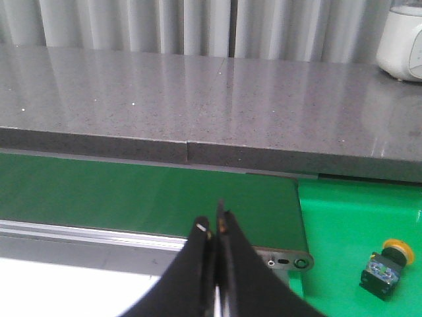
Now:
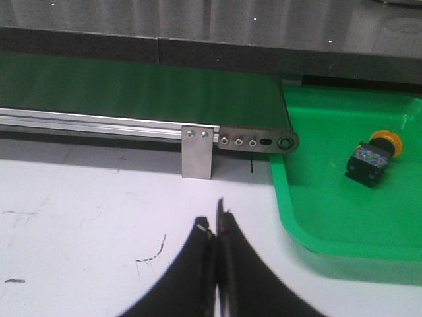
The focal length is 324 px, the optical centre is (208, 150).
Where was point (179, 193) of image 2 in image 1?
hidden
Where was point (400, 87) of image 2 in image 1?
[413, 184]
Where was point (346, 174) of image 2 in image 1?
[360, 285]
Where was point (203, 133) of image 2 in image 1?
hidden
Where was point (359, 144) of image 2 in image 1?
[372, 254]
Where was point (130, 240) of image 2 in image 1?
out of view
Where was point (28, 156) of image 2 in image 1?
[73, 259]
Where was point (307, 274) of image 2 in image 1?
out of view
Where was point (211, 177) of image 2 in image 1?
hidden
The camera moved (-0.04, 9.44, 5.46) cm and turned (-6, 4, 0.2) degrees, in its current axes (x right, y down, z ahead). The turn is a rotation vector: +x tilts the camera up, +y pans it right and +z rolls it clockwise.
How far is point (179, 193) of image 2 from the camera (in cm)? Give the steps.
Match in image 1: hidden, so can't triangulate
Depth by eye ≈ 34.7 cm
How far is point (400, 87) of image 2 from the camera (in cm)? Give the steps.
Match in image 1: (413, 184)
Lens distortion: small
Corrected for the turn = (413, 184) rotated by (6, -4, -0.2) degrees = (382, 149)
Parallax in y = 149 - 87 = 62 px
Pixels from centre = 149 - 150 = -1 px
Depth = (focal length · move down - pixels from centre · move ahead) / parallax = (324 · 9.44 - (-1) · 5.46) / 62 = (3058.56 - (-5.46)) / 62 = 3064.02 / 62 = 49.4 cm
